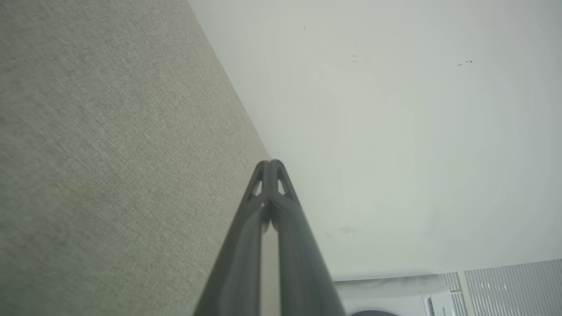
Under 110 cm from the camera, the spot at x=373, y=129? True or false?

True.

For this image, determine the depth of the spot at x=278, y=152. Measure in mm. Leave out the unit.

729

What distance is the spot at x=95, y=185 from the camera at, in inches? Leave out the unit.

5.6

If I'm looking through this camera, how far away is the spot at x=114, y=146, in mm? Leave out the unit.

162

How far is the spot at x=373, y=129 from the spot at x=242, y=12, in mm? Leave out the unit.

480

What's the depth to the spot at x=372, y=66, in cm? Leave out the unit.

55.4

